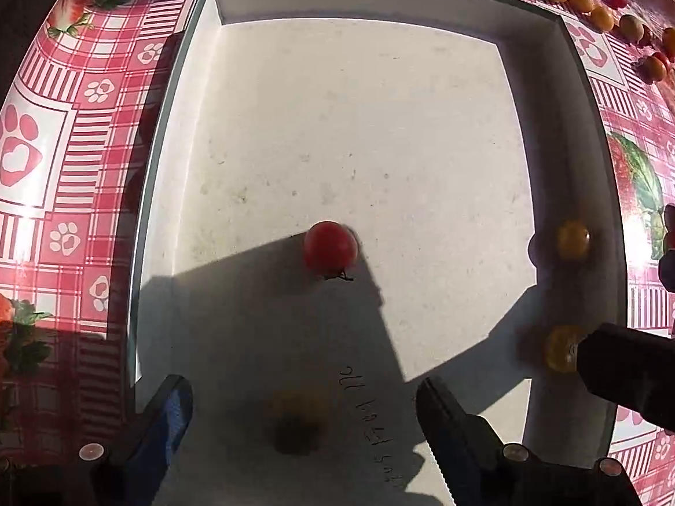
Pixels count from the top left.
### More than 0.95 centimetres wide: is that true of the red tomato? Write 1 for yes and 0 for no.
1

### At what distance from the camera does the red tomato appear? (in cm)
13.8 centimetres

### How distant is the dark yellow fruit at pixel column 298, row 420 from the white tray at pixel column 573, row 66? (in cm)
23.7 centimetres

